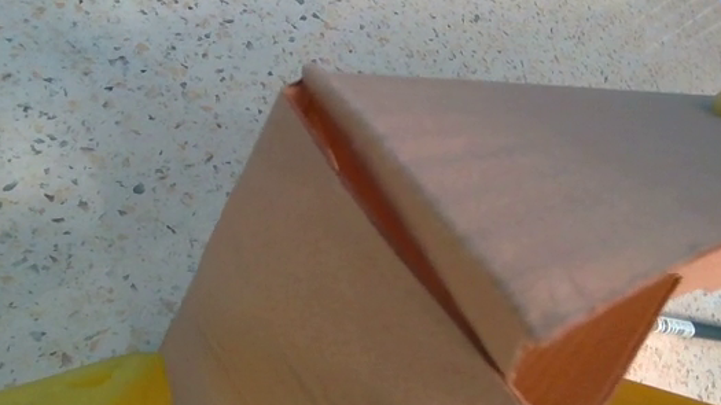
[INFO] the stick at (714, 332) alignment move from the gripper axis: Right: 0.183 m / down: 0.107 m.
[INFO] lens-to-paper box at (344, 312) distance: 0.059 m.
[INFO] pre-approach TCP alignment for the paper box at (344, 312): Right: 0.001 m / up: 0.033 m.
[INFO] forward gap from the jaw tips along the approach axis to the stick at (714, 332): 0.132 m.
